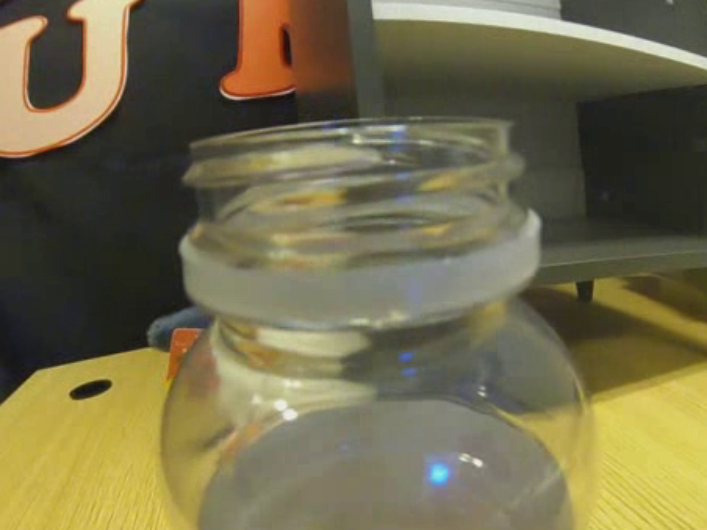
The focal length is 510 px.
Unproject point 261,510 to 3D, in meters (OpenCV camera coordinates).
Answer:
(-0.014, 0.039, 0.062)

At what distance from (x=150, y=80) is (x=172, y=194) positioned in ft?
0.662

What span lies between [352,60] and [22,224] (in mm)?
624

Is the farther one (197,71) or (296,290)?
(197,71)

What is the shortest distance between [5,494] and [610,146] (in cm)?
72.6

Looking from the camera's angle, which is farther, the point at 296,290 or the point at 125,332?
the point at 125,332

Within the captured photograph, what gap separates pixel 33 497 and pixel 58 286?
0.461 m

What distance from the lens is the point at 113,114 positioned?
641 millimetres

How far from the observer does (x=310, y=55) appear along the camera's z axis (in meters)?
0.430

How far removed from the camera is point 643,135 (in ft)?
1.532

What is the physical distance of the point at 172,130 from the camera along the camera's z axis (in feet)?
2.169

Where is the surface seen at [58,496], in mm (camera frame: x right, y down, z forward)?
(-232, 182, 294)

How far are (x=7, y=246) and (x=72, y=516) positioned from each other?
0.564 m

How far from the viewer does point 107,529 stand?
255 millimetres

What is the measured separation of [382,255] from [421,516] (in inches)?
1.59

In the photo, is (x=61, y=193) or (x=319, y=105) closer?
(x=319, y=105)

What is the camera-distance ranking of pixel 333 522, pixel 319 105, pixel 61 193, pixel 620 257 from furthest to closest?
1. pixel 61 193
2. pixel 319 105
3. pixel 620 257
4. pixel 333 522

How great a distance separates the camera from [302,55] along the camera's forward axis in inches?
18.96

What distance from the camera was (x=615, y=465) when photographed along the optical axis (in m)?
0.266

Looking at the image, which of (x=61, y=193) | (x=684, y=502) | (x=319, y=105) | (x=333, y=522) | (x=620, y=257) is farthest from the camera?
(x=61, y=193)

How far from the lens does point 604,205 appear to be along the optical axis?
552 mm

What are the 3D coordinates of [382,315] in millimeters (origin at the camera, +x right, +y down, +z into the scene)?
(4, 7, 62)

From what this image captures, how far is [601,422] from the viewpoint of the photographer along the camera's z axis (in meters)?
0.322
